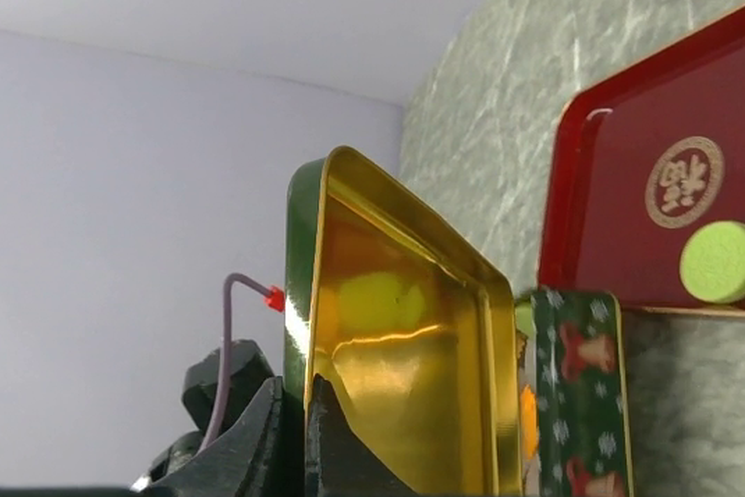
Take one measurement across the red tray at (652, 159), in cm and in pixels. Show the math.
Actual size ≈ 17.1 cm
Edges: (645, 60), (645, 308)
Size in the image = 308 - 60 = 248 px
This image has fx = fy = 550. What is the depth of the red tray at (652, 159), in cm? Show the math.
Depth = focal length · actual size / size in the image = 550 · 17.1 / 248 = 37.9 cm
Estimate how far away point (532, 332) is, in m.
0.317
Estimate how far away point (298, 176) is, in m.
0.142
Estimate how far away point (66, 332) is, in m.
0.824
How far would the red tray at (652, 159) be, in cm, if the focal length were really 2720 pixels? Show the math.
Depth = focal length · actual size / size in the image = 2720 · 17.1 / 248 = 187.5 cm
